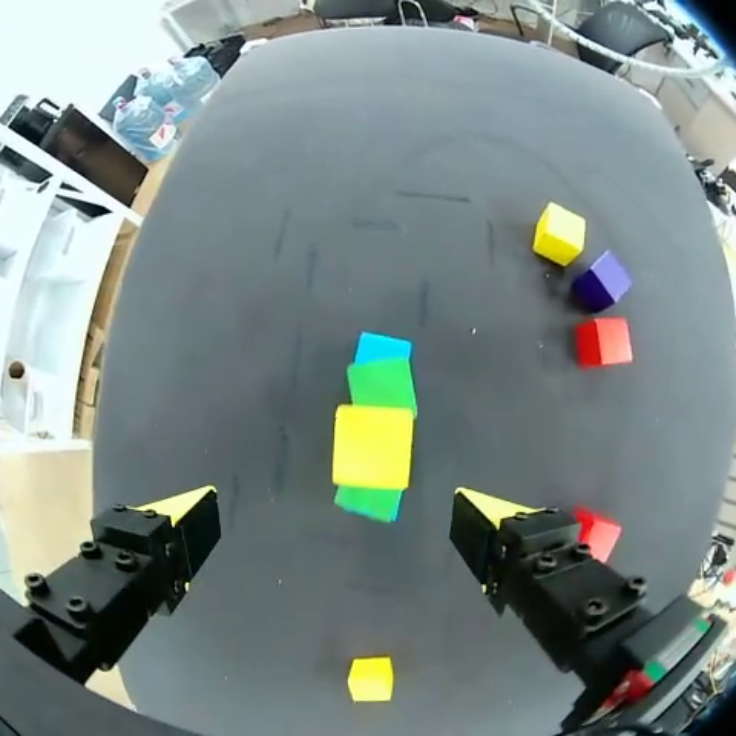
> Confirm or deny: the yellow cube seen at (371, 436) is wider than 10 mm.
Yes
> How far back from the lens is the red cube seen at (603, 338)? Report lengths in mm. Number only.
152
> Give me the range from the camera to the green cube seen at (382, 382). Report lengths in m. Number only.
0.153
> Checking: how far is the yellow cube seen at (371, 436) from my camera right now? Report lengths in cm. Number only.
12.5
